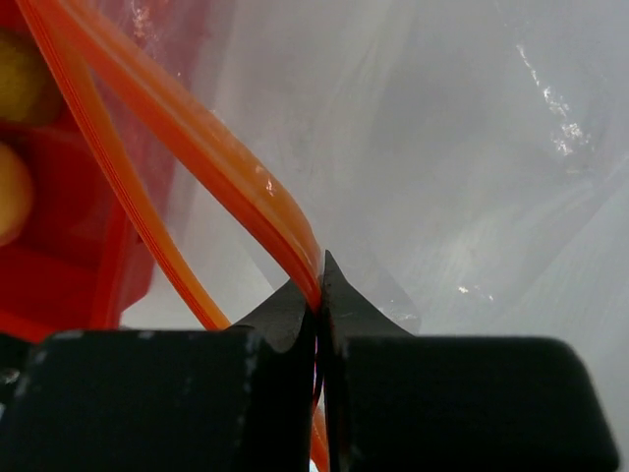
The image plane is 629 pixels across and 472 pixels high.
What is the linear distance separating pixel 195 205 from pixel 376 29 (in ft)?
0.625

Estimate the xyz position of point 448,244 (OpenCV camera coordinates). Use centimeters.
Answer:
(9.9, 1.3, 28.7)

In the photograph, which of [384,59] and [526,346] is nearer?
[526,346]

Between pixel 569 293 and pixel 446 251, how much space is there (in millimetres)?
95

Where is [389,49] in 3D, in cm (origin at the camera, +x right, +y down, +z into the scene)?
(5.3, -12.9, 28.2)

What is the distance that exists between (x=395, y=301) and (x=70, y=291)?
9.80 inches

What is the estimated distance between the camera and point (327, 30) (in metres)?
0.286

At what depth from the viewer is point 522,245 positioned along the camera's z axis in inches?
11.04

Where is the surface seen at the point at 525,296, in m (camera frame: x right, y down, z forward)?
(0.155, 0.052, 0.283)

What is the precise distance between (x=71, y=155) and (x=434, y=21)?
0.975 feet

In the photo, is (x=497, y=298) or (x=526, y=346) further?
(x=497, y=298)

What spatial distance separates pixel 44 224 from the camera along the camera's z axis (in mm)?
319

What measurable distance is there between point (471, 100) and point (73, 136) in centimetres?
30.6

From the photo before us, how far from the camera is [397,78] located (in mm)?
282

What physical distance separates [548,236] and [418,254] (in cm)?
9.4

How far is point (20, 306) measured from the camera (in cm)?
26.7

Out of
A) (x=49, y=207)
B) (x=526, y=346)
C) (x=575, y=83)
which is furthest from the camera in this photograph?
(x=49, y=207)

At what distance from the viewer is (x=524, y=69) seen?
271mm

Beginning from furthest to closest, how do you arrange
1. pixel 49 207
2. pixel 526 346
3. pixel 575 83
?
pixel 49 207, pixel 575 83, pixel 526 346

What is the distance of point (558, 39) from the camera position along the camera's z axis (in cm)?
26.7

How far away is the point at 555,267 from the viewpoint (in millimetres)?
279

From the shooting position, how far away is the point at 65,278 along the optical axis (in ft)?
0.996

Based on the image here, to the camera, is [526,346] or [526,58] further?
[526,58]
